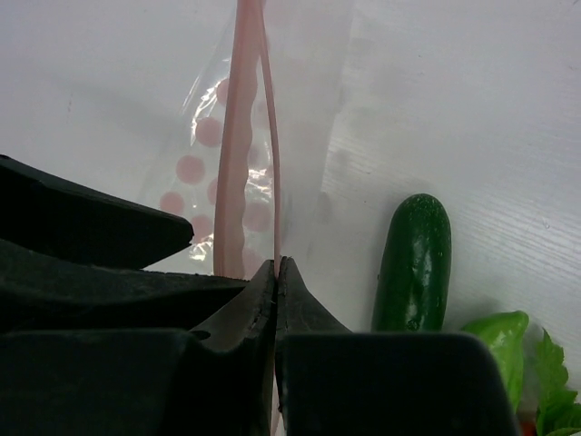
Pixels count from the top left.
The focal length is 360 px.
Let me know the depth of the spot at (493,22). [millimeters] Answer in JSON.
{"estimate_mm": 256}
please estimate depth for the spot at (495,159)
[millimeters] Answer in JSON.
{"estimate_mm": 254}
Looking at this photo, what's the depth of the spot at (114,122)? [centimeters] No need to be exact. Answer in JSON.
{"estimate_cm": 38}
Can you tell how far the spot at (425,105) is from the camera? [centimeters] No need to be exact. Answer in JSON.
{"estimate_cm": 27}
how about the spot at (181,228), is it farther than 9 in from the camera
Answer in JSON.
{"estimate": false}
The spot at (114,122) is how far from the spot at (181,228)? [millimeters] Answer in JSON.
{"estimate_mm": 271}
